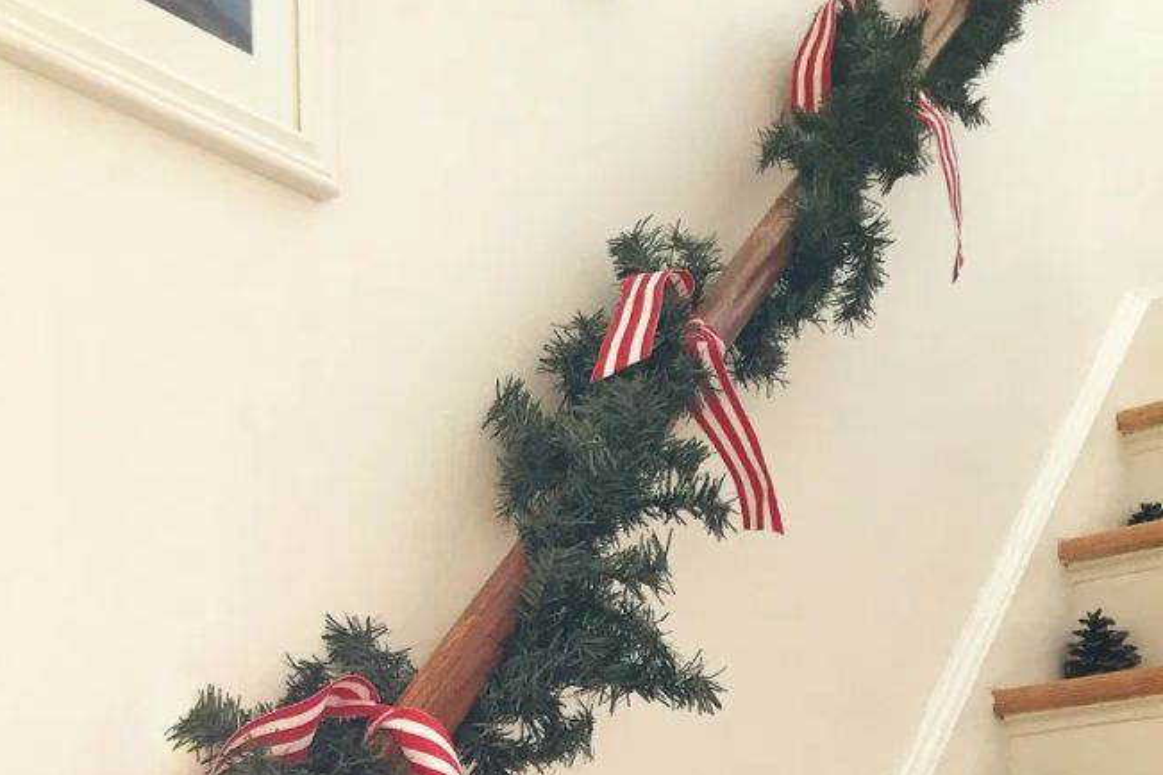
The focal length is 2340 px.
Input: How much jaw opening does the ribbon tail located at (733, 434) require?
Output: 0.03 m
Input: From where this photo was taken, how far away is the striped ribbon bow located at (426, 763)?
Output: 1.28 m
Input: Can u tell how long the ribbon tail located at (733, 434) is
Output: 0.15 m
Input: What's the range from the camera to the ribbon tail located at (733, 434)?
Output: 1.53 m
